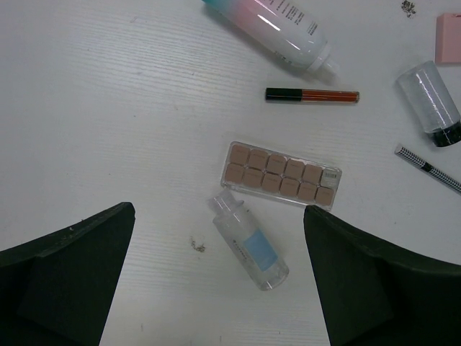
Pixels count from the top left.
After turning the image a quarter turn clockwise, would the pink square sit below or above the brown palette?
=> below
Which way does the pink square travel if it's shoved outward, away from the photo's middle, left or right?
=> right
